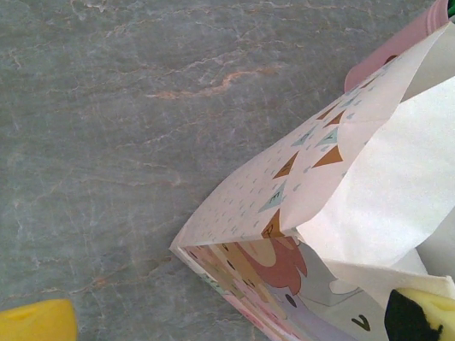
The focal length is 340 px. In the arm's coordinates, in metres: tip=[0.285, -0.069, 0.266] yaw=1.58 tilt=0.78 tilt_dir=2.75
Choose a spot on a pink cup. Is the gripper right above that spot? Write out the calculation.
Pink cup: at (433, 18)
Where the gripper would land: (140, 280)
Offset right in the image ≈ 0.257 m
Offset up in the image ≈ 0.249 m
Image right, in the arm's axes = (cos(yaw), sin(yaw)) = (cos(1.58), sin(1.58)) = (-0.009, 1.000)
Image up, in the arm's axes = (-sin(yaw), cos(yaw)) = (-1.000, -0.009)
Move = offset right * image right + offset up * image up = 0.257 * (-0.009, 1.000) + 0.249 * (-1.000, -0.009) = (-0.251, 0.255) m
Target = tip + move = (0.285, -0.069) + (-0.251, 0.255) = (0.034, 0.186) m
Distance to move = sqrt((-0.251)^2 + 0.255^2) = 0.358 m
Lined up (within 0.02 m)? 0.358 >= 0.02, so no
